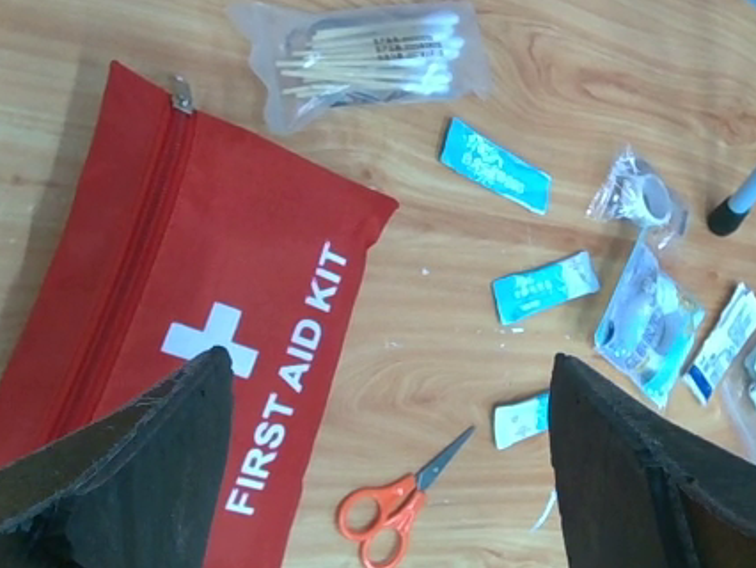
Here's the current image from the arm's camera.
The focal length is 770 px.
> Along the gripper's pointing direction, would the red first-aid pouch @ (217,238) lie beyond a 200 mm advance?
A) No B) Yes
A) No
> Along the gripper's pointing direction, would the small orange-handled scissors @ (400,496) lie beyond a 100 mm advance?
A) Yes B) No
B) No
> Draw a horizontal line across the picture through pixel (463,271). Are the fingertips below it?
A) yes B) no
A) yes
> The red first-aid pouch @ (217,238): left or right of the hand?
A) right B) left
B) left
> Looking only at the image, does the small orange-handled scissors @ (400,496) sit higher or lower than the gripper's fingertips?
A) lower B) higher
A) lower
